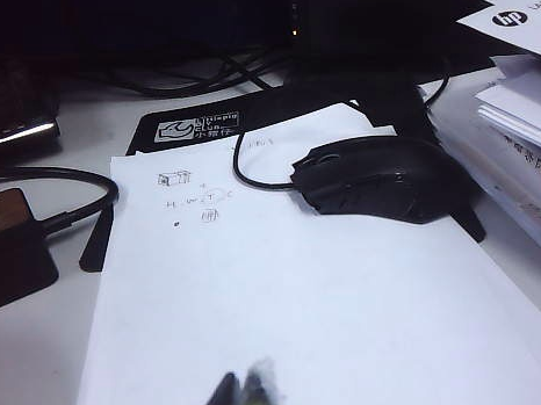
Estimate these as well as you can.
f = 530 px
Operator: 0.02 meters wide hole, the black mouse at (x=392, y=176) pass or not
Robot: no
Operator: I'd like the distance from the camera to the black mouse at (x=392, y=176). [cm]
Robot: 34.2 centimeters
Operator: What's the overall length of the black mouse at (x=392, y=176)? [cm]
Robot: 12.4 centimeters
